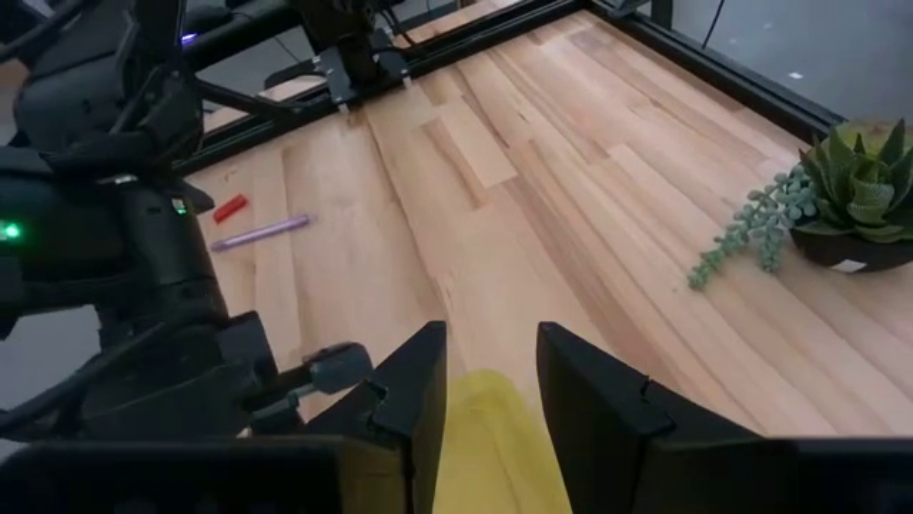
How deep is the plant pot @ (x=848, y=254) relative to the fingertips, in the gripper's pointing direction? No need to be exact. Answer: Looks like 21 centimetres.
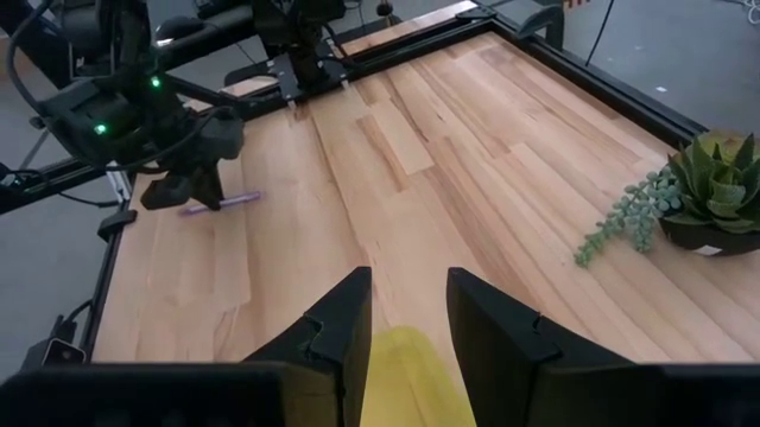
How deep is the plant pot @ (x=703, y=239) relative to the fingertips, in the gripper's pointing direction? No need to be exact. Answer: Looks like 21 centimetres.
